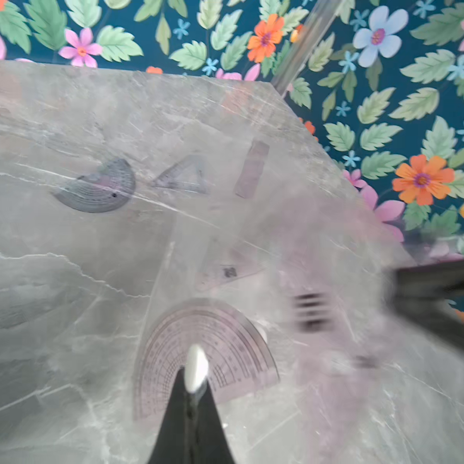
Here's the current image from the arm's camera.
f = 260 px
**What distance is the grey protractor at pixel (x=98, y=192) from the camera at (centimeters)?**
29.4 centimeters

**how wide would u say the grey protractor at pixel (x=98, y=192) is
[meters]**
0.049 meters

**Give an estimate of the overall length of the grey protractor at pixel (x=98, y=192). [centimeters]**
8.5 centimeters

